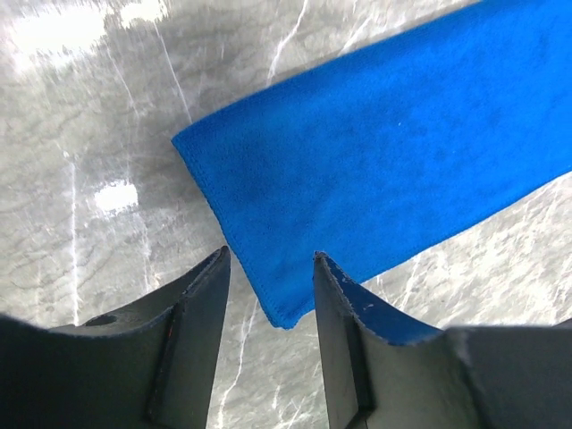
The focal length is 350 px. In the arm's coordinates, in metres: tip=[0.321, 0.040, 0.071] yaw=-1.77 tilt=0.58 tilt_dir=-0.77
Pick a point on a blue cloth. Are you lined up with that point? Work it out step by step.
Blue cloth: pixel (370, 156)
Where the gripper would land: (242, 212)
Offset right in the image ≈ 0.081 m
Offset up in the image ≈ 0.025 m
Image right, in the arm's axes = (cos(yaw), sin(yaw)) = (cos(-1.77), sin(-1.77)) = (-0.198, -0.980)
Image up, in the arm's axes = (-sin(yaw), cos(yaw)) = (0.980, -0.198)
Move = offset right × image right + offset up × image up = 0.081 × (-0.198, -0.980) + 0.025 × (0.980, -0.198) = (0.008, -0.084) m
New position = tip + move = (0.321, 0.040) + (0.008, -0.084) = (0.329, -0.044) m
Length of the move = √(0.008² + (-0.084)²) = 0.084 m
Lined up (within 0.02 m)? 0.084 ≥ 0.02, so no
